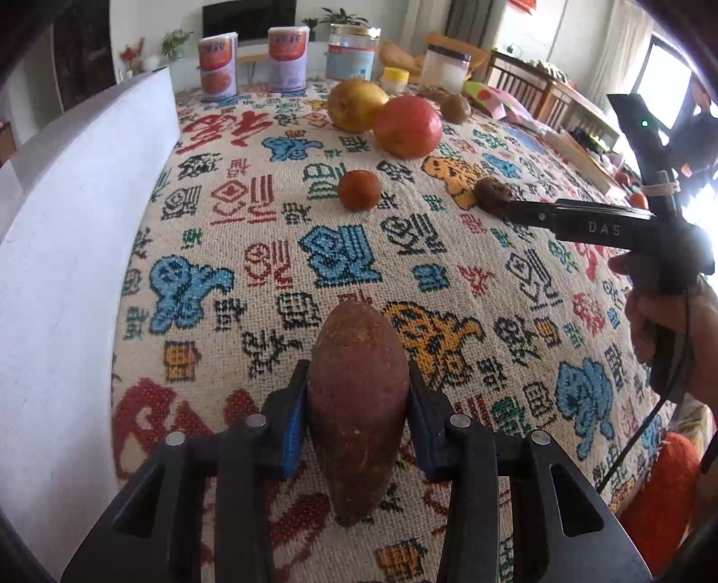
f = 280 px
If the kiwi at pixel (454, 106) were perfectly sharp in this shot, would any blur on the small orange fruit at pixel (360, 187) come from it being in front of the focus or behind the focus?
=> in front of the focus
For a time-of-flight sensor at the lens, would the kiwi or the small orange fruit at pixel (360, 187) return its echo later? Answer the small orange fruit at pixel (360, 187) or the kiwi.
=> the kiwi
